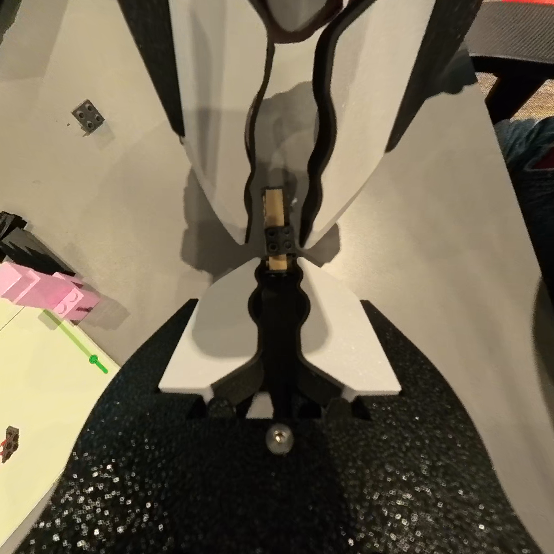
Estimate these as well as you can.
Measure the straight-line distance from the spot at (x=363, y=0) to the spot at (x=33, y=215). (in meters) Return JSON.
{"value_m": 0.216}
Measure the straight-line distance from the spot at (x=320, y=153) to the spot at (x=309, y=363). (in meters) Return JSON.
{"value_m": 0.079}
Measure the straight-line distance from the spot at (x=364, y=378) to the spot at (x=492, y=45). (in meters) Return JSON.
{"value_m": 0.411}
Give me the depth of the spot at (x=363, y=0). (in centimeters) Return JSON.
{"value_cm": 6.3}
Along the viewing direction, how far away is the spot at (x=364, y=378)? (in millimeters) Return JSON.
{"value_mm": 66}
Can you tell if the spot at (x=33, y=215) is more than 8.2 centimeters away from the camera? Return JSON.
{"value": true}
